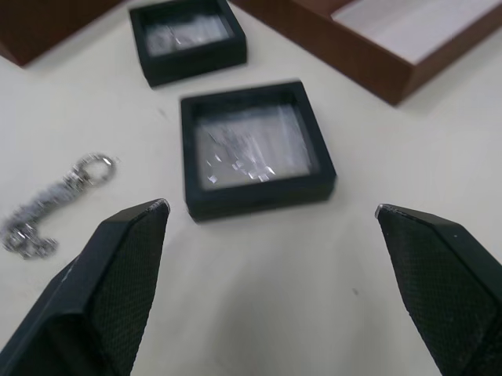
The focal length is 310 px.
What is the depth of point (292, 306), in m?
0.12
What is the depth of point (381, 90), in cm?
17.3
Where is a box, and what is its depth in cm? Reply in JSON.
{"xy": [361, 45], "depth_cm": 16.7}
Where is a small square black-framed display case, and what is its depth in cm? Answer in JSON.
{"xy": [225, 51], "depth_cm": 18.7}
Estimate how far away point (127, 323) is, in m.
0.07
